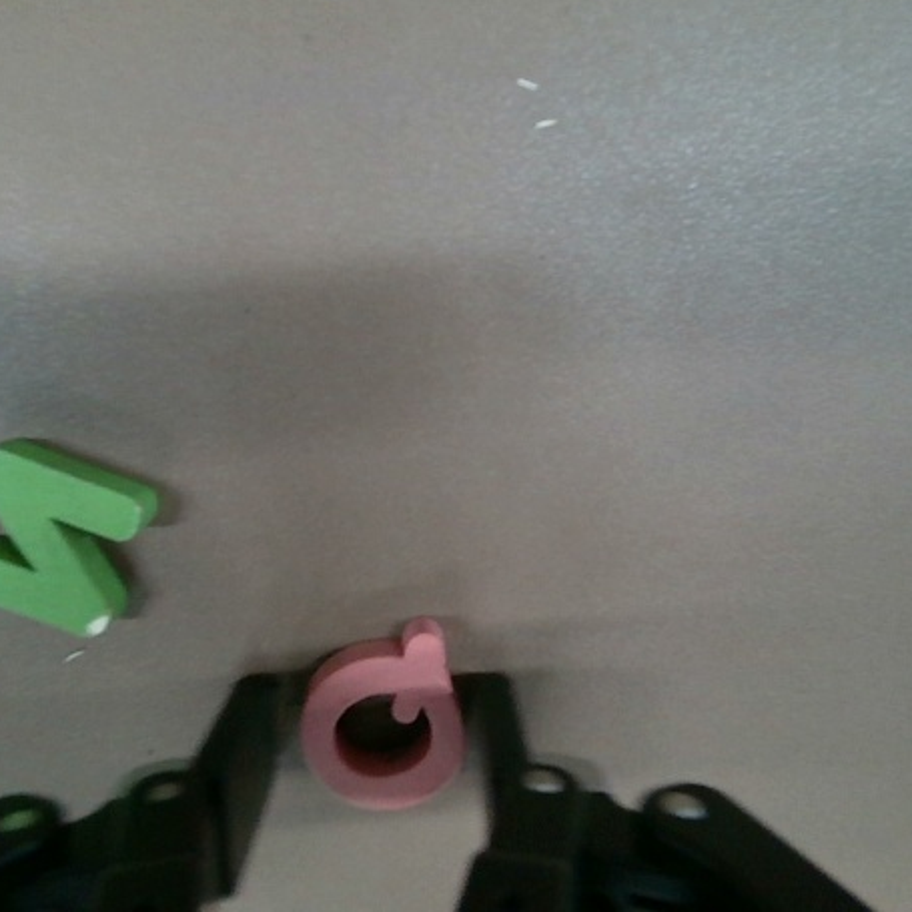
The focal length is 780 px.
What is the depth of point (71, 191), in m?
0.137
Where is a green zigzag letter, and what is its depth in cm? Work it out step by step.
Location: (49, 572)
Edge pixels: (21, 613), (75, 458)
Apparent span = √((75 - 21)² + (613 - 458)²) = 164 px
True span ≈ 3.2 cm
Distance from the camera = focal length · true span / apparent span = 780 · 3.2 / 164 = 15.2 cm
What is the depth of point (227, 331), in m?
0.142
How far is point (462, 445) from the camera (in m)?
0.146
